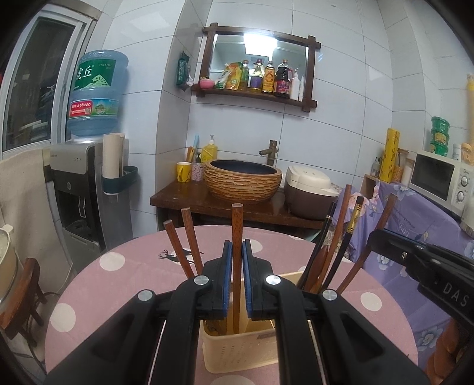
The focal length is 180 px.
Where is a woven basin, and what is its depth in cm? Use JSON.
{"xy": [239, 181], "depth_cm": 73.0}
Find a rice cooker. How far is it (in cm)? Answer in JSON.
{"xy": [310, 193], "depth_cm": 66.6}
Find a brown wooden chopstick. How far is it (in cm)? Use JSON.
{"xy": [188, 233], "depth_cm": 14.0}
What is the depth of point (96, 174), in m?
0.539
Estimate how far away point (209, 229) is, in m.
0.564
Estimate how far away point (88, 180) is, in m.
0.505
